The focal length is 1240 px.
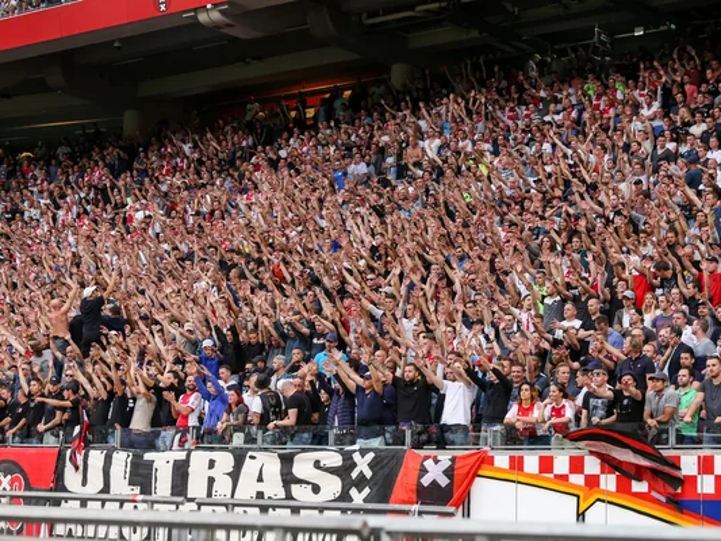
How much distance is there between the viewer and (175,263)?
22.2m

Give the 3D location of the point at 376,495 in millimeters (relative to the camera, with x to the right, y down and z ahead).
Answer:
(168, 2335, 12891)

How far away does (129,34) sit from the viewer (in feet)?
90.4

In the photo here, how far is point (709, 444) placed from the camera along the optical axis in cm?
1117

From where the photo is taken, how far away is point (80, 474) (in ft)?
51.2

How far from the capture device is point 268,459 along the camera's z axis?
13.9 meters

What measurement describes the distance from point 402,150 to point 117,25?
7.63 metres

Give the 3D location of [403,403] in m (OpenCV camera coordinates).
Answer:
(0.49, 1.49, 13.95)

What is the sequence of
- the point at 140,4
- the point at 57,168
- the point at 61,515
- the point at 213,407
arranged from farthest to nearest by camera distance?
the point at 57,168 > the point at 140,4 > the point at 213,407 > the point at 61,515

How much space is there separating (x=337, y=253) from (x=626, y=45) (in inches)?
419

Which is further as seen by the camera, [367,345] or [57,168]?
[57,168]

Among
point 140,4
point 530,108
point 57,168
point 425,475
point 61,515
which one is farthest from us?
point 57,168

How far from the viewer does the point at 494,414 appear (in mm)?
13576

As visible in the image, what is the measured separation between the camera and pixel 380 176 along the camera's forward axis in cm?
2303

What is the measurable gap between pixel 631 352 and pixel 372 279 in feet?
19.5

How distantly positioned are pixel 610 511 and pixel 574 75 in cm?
1319

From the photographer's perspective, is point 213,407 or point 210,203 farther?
point 210,203

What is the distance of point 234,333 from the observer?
1838cm

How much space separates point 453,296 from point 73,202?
44.3 feet

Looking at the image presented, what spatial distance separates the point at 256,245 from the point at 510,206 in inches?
192

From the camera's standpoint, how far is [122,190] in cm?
2750

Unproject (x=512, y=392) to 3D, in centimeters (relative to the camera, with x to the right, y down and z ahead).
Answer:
(165, 133, 1353)

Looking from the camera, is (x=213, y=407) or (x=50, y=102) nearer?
(x=213, y=407)
